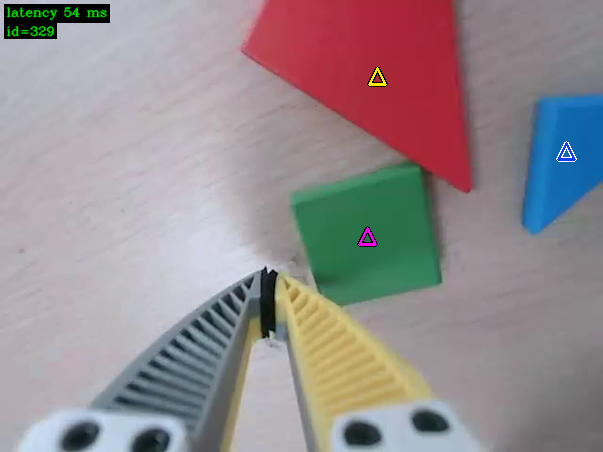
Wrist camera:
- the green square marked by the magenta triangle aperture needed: 4 centimeters.
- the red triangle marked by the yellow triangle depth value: 11 centimeters.
